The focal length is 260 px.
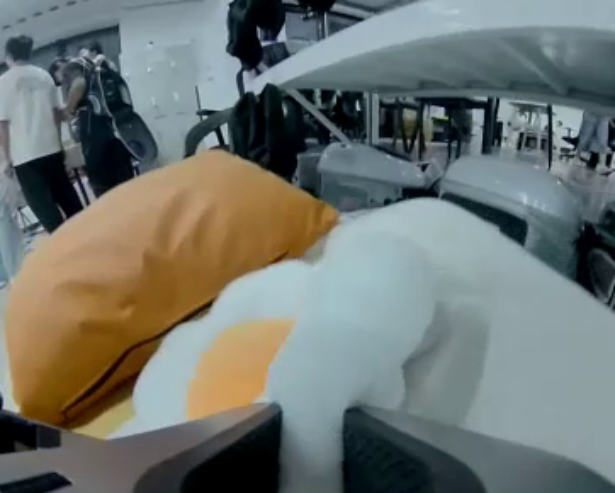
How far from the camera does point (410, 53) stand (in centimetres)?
33.6

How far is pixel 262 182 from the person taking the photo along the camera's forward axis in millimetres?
366

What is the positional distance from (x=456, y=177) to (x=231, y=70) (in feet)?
12.558

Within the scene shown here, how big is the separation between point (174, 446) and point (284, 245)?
278 millimetres

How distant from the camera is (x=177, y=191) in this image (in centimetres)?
34.0

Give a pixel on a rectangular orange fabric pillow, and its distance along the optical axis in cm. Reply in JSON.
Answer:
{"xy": [136, 276], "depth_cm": 26.7}

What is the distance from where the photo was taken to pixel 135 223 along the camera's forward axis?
29.8cm

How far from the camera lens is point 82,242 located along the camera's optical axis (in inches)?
11.06

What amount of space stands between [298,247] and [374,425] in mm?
272

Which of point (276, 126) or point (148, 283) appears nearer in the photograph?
point (148, 283)

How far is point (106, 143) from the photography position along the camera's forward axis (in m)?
1.634

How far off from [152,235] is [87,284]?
0.323 ft

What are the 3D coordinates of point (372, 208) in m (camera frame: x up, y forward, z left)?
(0.136, 0.880, -0.227)

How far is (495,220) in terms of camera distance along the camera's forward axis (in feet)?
1.394

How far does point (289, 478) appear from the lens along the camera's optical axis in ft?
0.270

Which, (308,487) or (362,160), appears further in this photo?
(362,160)

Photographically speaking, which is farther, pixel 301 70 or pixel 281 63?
pixel 281 63

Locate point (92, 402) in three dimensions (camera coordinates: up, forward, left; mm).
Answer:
(-189, 235, 278)
